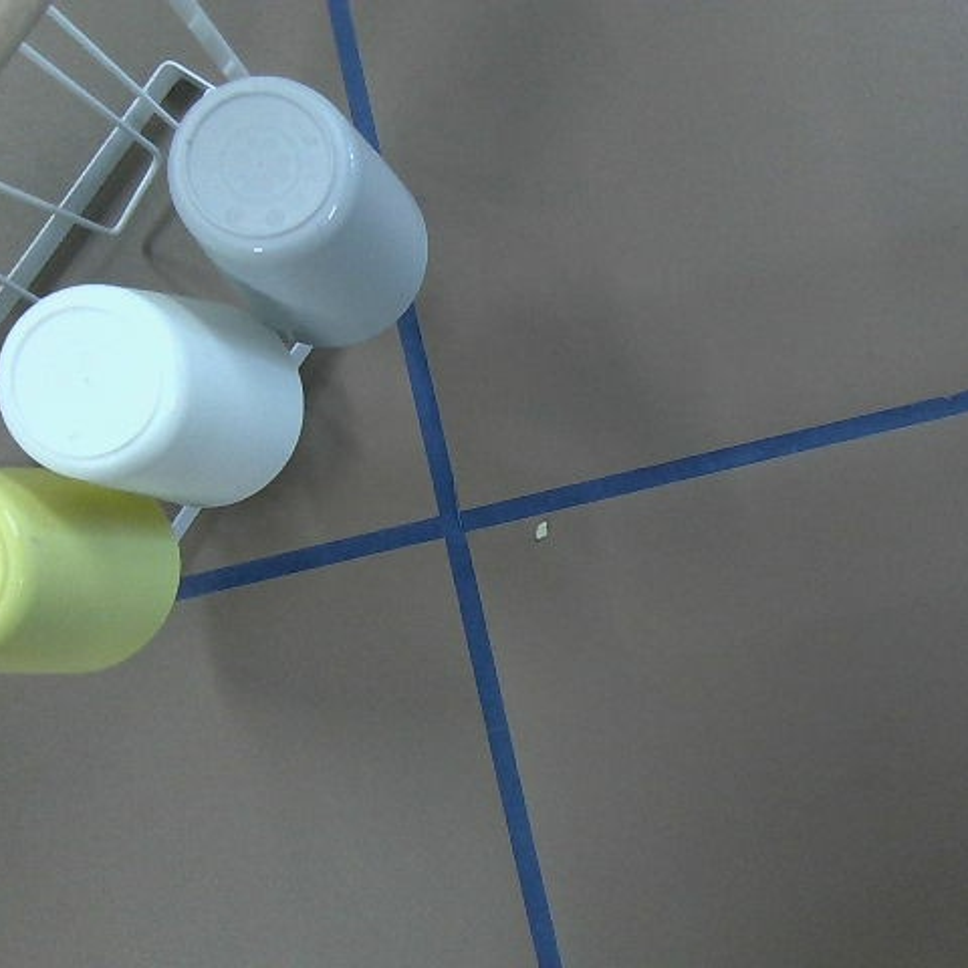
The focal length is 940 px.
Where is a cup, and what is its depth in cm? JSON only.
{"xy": [285, 196], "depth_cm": 27.7}
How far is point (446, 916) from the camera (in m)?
0.407
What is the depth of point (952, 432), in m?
0.430
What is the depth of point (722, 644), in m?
0.420
